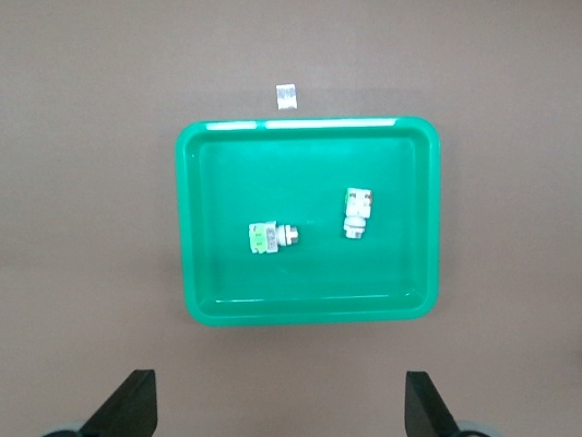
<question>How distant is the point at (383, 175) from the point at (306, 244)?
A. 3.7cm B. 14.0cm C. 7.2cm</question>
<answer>B. 14.0cm</answer>
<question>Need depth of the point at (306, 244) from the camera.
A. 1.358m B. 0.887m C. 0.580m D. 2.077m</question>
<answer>C. 0.580m</answer>
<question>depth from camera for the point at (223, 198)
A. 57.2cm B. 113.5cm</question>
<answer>A. 57.2cm</answer>
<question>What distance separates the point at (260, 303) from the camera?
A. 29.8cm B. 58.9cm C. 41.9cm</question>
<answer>B. 58.9cm</answer>
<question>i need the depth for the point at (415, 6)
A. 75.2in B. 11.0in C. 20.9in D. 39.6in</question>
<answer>C. 20.9in</answer>
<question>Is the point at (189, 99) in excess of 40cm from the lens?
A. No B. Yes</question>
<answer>B. Yes</answer>
